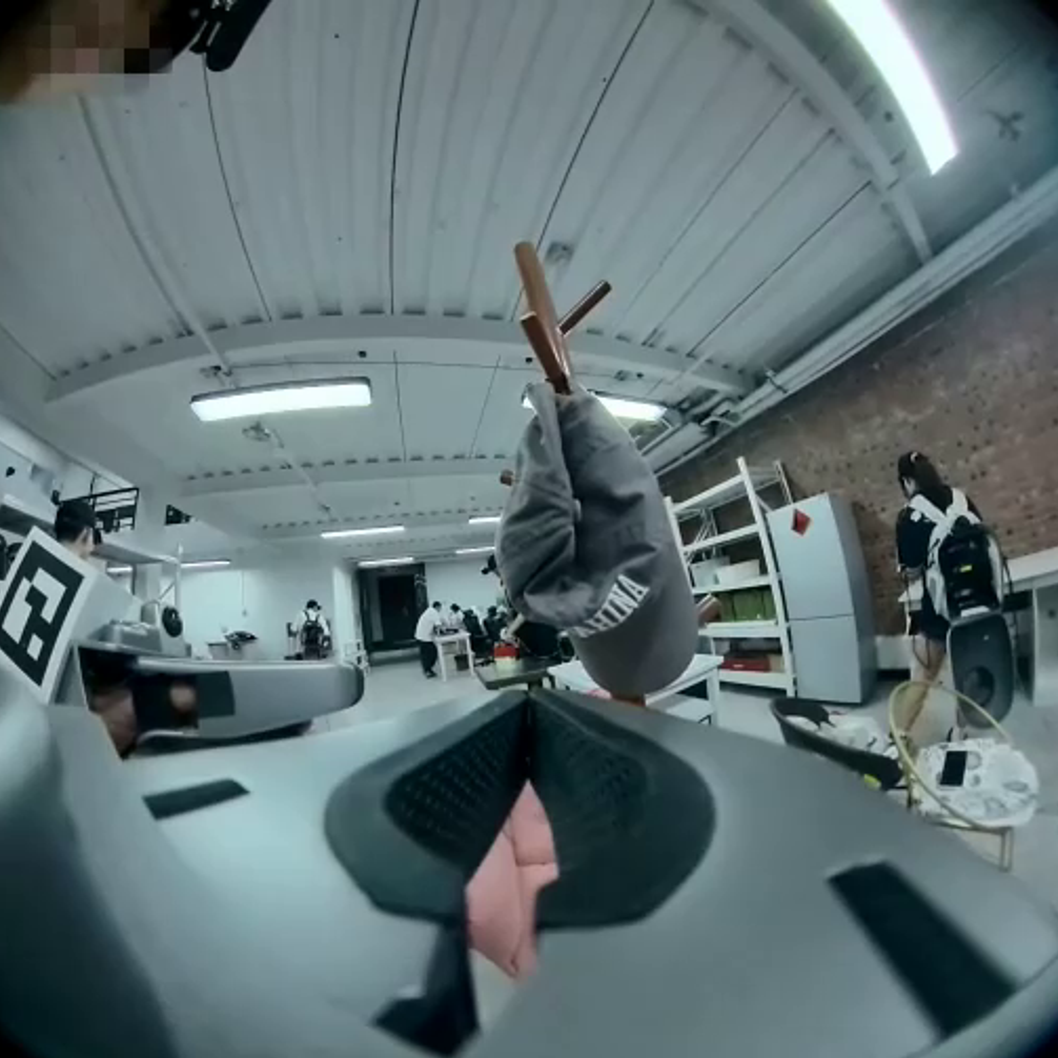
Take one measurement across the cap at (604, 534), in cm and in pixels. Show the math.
Actual size ~ 12.4 cm
Opposite edges: (499, 569), (665, 515)
Size in pixels = sqrt((665 - 499)**2 + (569 - 515)**2) = 175 px
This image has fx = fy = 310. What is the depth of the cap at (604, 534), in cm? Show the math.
Distance = focal length * actual size / size in pixels = 310 * 12.4 / 175 = 22.0 cm
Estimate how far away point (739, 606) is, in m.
2.44
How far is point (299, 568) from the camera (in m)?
4.41
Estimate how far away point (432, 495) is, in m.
3.96
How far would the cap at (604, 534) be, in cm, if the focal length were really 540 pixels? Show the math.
Distance = focal length * actual size / size in pixels = 540 * 12.4 / 175 = 38.3 cm
